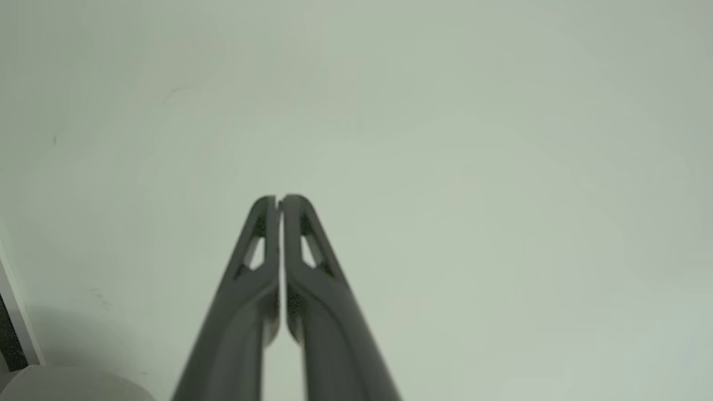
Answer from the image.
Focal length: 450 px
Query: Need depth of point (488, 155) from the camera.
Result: Estimated at 655 millimetres.
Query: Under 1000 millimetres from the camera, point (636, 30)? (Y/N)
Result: Y
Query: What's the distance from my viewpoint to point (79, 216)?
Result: Around 614 millimetres.
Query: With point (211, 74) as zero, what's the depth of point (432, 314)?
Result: The gap is 274 millimetres.
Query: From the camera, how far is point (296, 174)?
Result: 630 millimetres.
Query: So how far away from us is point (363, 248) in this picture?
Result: About 715 millimetres.
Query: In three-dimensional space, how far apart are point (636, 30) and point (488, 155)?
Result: Approximately 222 millimetres.
